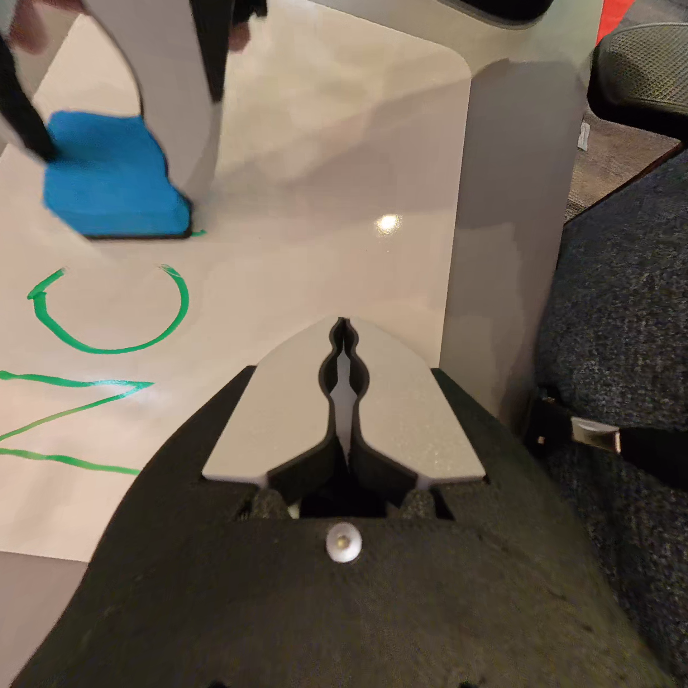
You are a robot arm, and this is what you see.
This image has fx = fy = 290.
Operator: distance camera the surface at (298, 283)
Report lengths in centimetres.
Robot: Around 14.8 centimetres.
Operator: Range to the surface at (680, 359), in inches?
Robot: 3.8 inches, roughly.
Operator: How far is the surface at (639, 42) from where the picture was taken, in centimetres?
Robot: It's roughly 20.8 centimetres from the lens.
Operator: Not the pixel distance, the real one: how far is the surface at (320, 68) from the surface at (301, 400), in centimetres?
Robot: My estimate is 20.8 centimetres.
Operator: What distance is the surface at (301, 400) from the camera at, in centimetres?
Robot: 8.3 centimetres, roughly.
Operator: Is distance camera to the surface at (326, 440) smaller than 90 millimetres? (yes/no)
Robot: yes
